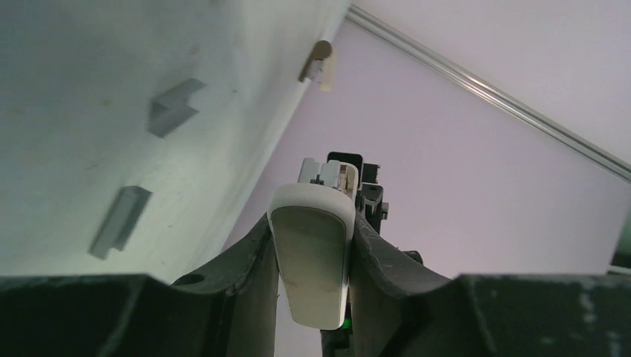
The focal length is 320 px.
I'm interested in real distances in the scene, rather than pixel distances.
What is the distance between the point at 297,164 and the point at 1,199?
67.8 centimetres

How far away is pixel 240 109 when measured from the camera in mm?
221

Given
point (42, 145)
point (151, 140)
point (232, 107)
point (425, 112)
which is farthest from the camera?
point (425, 112)

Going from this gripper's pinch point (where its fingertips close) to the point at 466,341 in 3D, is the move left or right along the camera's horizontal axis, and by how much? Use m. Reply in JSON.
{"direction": "right", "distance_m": 0.019}

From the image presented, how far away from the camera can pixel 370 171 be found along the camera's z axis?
0.370 metres

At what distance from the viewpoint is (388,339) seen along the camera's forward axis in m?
0.063

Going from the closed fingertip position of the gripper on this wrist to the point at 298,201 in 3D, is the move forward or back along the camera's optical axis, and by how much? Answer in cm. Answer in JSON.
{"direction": "back", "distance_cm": 3.7}

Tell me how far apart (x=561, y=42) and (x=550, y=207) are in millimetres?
427

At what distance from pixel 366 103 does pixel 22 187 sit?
758 millimetres

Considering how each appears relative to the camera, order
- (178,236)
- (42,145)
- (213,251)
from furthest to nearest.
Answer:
(213,251), (178,236), (42,145)

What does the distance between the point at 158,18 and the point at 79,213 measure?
0.198 feet

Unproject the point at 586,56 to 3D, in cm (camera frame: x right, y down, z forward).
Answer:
(51.6, -23.7, 60.6)

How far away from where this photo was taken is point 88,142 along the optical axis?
0.268 ft

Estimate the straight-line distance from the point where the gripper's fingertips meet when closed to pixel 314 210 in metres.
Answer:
0.037

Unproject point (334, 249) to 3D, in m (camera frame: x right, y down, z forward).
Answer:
(0.007, 0.027, 0.126)

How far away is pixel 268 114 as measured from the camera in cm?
35.7

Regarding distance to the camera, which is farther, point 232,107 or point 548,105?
point 548,105

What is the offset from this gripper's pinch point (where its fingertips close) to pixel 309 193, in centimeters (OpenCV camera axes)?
(-0.1, -1.3, -3.6)

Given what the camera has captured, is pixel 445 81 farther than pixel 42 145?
Yes

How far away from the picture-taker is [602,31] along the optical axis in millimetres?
547

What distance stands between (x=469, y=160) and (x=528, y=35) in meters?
0.301

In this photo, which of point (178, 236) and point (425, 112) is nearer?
point (178, 236)

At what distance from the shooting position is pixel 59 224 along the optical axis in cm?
8.7

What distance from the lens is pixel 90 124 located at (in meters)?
0.079

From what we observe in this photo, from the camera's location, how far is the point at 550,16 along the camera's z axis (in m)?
0.563

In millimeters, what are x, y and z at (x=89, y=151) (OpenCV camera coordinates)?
(-60, -8, 84)

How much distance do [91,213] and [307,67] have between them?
401 millimetres
